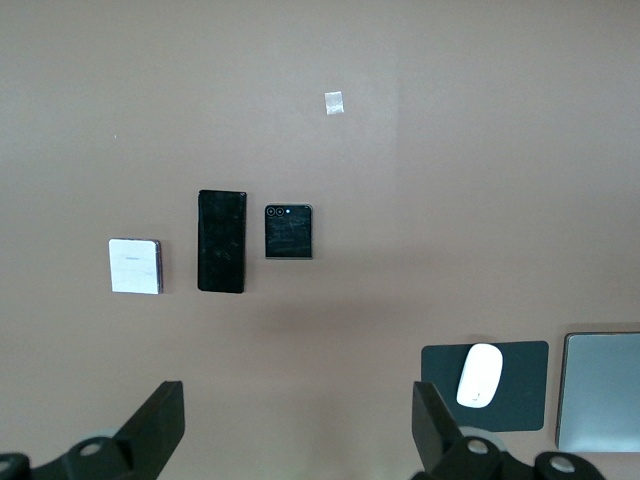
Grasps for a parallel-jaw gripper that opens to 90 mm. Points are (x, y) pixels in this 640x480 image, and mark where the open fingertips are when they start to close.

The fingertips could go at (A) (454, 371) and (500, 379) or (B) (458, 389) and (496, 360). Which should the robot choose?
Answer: A

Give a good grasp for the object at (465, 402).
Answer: [[452, 373], [502, 375]]

